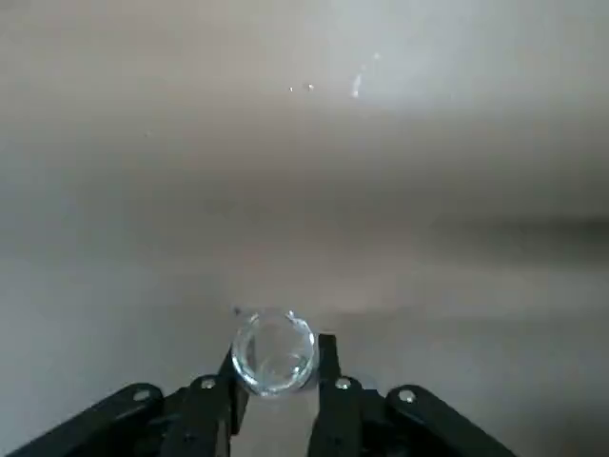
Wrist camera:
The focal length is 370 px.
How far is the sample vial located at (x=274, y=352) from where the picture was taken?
13 cm

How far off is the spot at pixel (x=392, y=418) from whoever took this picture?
10 cm

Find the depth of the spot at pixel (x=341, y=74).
28 cm

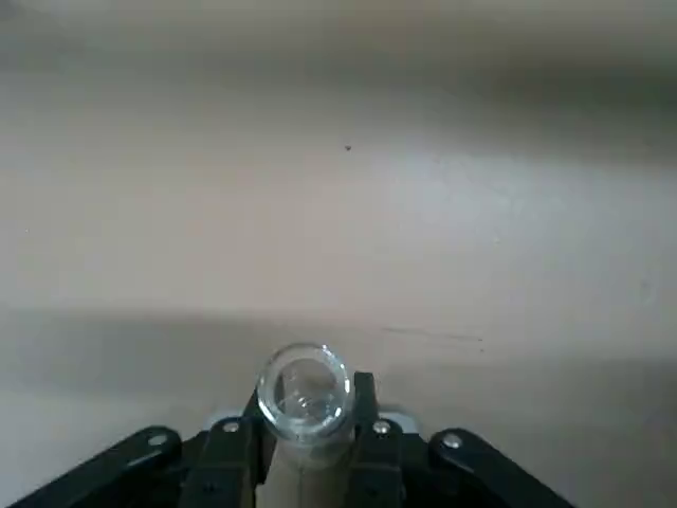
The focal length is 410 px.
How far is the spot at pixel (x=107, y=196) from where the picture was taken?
23 cm

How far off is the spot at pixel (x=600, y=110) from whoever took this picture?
26 cm

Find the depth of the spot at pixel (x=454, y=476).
9 cm

